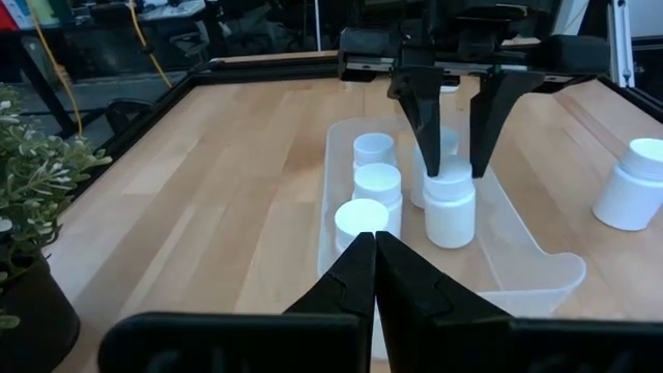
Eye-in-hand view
What depth does the camera see point (x=563, y=141) at? Round it.
16 in
In this picture, how far from the camera is point (x=388, y=236)? Round it.
4 in
Depth to point (x=94, y=306), please. Round it.
11 in
Tell me how far it is between point (x=303, y=242) and point (x=476, y=353). Round it.
11 in
depth from camera for point (x=282, y=155)
Round it.
17 in
Is point (x=476, y=353) farther from the camera than point (x=83, y=92), or is it the other way around?
Point (x=83, y=92)
Now find how far point (x=94, y=306) is from point (x=388, y=236). Round it.
11 in
